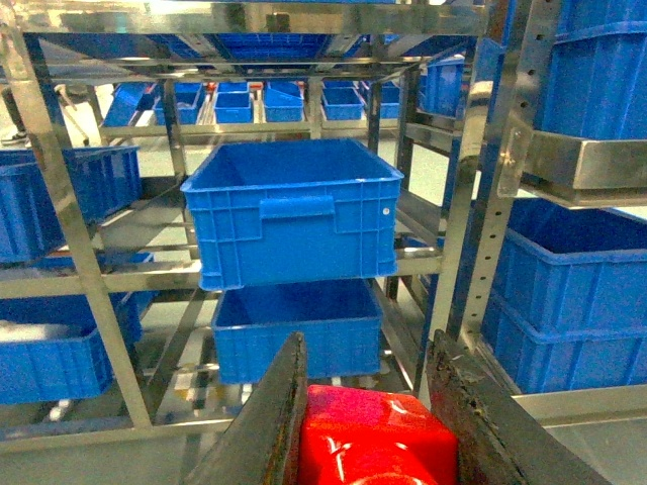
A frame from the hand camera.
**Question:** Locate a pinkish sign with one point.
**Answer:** can't see any pinkish sign

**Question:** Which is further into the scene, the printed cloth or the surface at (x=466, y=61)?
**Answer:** not in frame

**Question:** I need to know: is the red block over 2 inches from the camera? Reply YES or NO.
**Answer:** YES

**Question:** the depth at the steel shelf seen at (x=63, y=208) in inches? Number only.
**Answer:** 25.0

